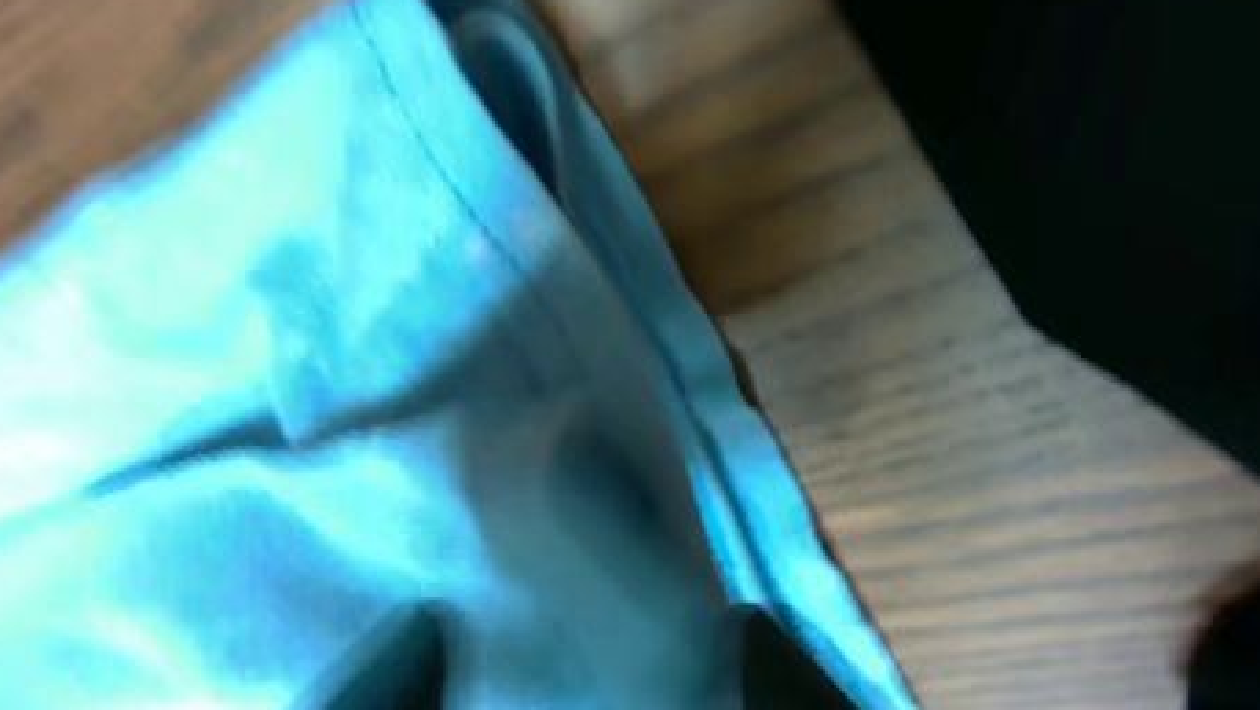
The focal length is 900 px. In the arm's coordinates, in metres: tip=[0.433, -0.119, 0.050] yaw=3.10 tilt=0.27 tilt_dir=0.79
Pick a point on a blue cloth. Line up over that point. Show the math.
Blue cloth: pixel (130, 463)
Where the gripper would land: (640, 406)
Offset right in the image ≈ -0.098 m
Offset up in the image ≈ -0.038 m
Image right, in the arm's axes = (cos(yaw), sin(yaw)) = (cos(3.10), sin(3.10)) = (-0.999, 0.042)
Image up, in the arm's axes = (-sin(yaw), cos(yaw)) = (-0.042, -0.999)
Move = offset right · image right + offset up · image up = -0.098 · (-0.999, 0.042) + (-0.038) · (-0.042, -0.999) = (0.099, 0.034) m
New position = tip + move = (0.433, -0.119) + (0.099, 0.034) = (0.532, -0.085) m
Length of the move = √(0.099² + 0.034²) = 0.105 m
Lined up before the move (within 0.02 m)? 0.105 ≥ 0.02, so no
